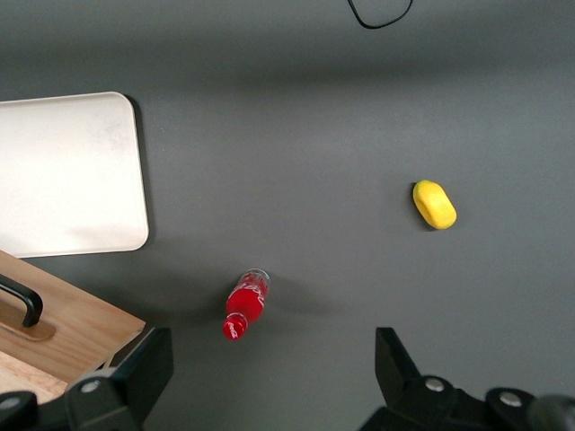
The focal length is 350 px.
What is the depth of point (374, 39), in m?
0.564
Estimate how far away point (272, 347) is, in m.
0.628
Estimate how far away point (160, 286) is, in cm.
62.1
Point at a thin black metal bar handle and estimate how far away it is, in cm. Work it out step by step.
Location: (34, 305)
Endpoints: (12, 280), (38, 322)
Size in pixels = √((38 - 12)² + (322 - 280)²) = 49 px
True size ≈ 5.0 cm
Distance = focal length · true size / size in pixels = 350 · 5.0 / 49 = 35.7 cm
